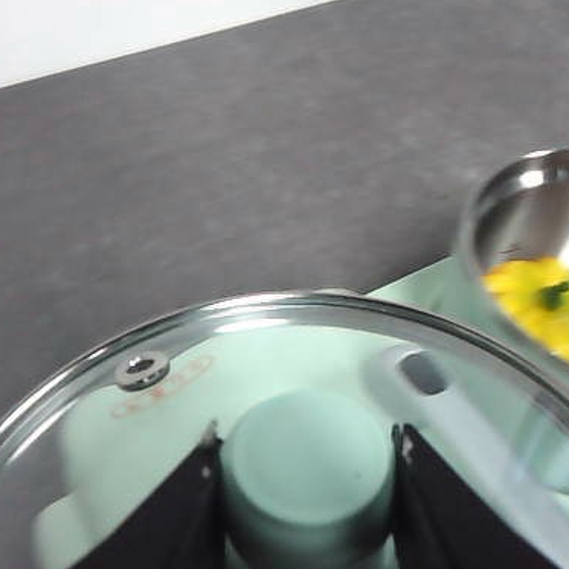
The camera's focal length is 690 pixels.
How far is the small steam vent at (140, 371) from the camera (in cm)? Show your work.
Physical span ~ 1.4 cm
Endpoints: (115, 383), (168, 360)
Span in the image = sqrt((168 - 115)**2 + (383 - 360)**2) = 58 px
Distance from the camera = focal length * physical span / span in the image = 690 * 1.4 / 58 = 16.7 cm
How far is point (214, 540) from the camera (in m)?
0.10
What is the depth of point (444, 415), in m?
0.17
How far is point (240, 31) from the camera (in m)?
0.69
